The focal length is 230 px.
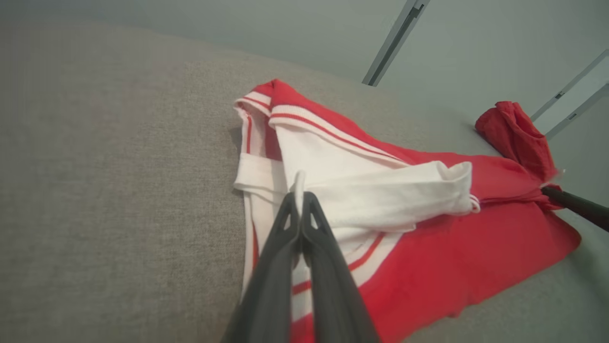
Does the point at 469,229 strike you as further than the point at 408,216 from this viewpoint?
Yes

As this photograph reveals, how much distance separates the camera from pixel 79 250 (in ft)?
0.32

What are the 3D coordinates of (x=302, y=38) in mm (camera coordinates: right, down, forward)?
(-5, -373, 595)

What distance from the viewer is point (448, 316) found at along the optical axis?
150mm

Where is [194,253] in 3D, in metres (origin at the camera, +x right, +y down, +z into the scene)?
(-0.056, 0.036, 0.116)

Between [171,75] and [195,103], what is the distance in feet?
0.15

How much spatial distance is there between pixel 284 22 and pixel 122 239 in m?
0.61

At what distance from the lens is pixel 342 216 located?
0.428 ft

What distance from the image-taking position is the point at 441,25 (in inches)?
26.49

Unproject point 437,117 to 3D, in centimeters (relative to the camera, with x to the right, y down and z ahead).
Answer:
(23.1, -11.4, 40.1)

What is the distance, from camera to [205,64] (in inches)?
9.24

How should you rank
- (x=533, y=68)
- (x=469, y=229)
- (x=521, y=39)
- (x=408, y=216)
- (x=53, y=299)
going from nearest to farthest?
(x=53, y=299) < (x=408, y=216) < (x=469, y=229) < (x=521, y=39) < (x=533, y=68)

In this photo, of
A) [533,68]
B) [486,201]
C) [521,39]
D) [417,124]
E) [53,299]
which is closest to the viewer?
[53,299]

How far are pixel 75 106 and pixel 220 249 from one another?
13.6 centimetres

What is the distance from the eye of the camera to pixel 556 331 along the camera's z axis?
19.1 cm

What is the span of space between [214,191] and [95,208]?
57mm

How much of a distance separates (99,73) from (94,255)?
15.1cm

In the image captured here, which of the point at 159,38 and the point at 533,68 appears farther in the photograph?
the point at 533,68

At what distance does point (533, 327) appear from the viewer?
0.585 feet

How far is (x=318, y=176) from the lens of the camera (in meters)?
0.14

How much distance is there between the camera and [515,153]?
39.0 cm

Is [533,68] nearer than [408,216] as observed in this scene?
No

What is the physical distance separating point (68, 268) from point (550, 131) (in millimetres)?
1567
